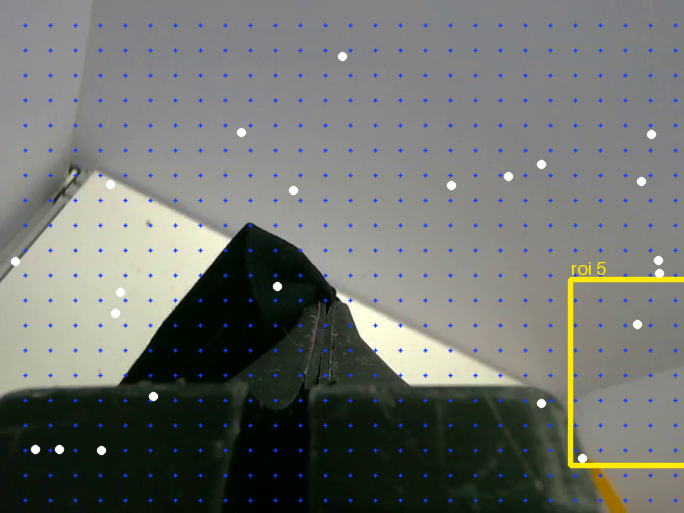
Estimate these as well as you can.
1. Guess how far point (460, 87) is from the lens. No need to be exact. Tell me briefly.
489 millimetres or so.
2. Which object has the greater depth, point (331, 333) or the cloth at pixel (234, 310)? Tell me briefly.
Probably the cloth at pixel (234, 310).
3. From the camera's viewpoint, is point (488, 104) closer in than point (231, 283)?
No
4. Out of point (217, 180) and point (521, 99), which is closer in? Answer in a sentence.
Point (521, 99) is closer to the camera.
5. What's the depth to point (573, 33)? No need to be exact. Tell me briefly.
Roughly 428 millimetres.
